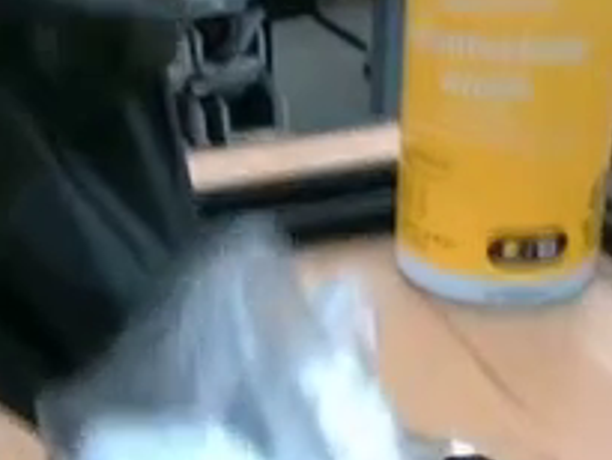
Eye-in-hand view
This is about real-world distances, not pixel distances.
direct distance the spot at pixel (114, 440)–the spot at pixel (46, 132): 0.04 metres
nearer the camera, the spot at pixel (174, 213) or the spot at pixel (497, 106): The spot at pixel (174, 213)
the spot at pixel (353, 222) depth value: 0.63 metres
the spot at pixel (517, 28) camera distance: 0.49 metres
depth of the spot at pixel (46, 132): 0.13 metres
distance from camera to the spot at pixel (353, 13): 3.75 metres
